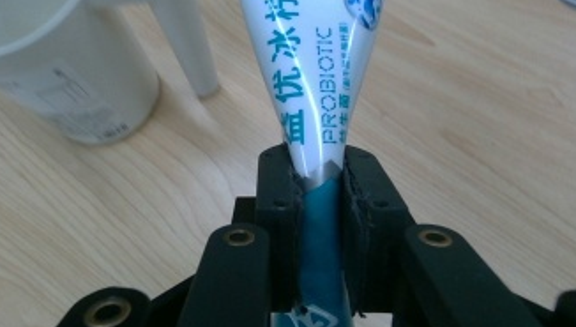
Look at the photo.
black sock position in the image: Not in the image
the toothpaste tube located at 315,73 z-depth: 0.087 m
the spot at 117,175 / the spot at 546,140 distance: 0.254 m
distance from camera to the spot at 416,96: 0.238 m
